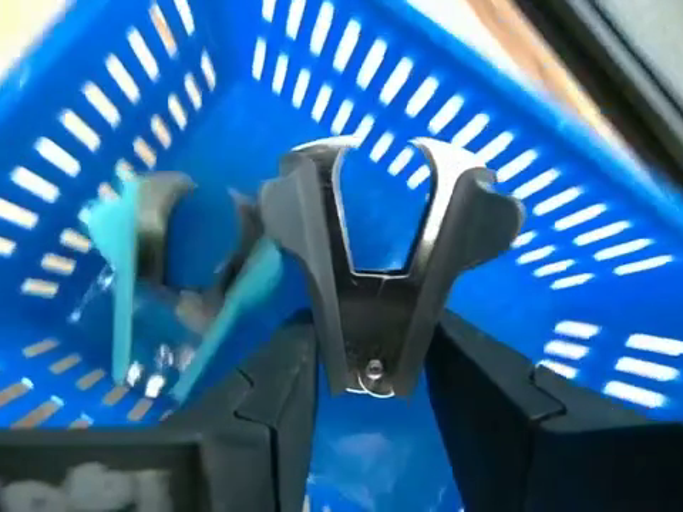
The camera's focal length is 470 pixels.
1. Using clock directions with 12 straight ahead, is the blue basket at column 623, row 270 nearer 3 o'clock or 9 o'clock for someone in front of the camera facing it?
9 o'clock
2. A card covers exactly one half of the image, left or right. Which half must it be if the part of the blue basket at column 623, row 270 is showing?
Left
